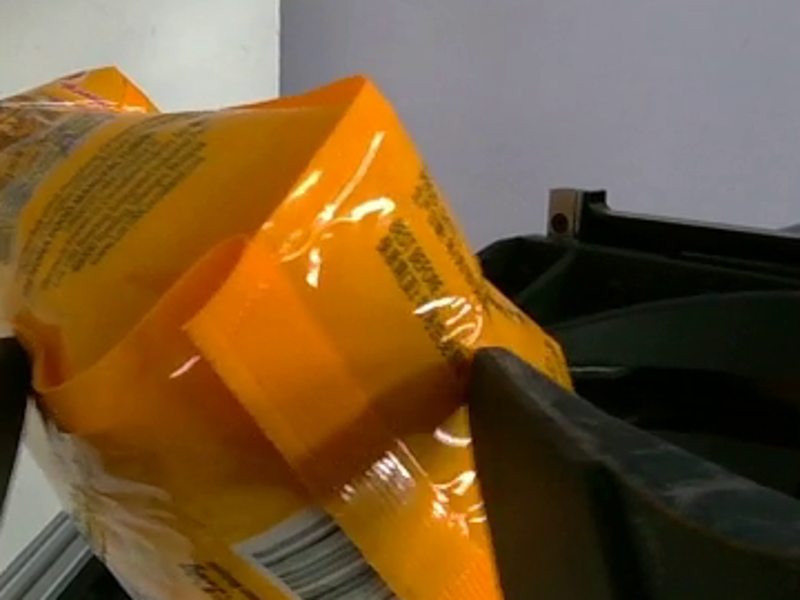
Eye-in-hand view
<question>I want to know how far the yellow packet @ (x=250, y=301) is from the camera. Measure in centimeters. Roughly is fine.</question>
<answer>About 11 cm.</answer>
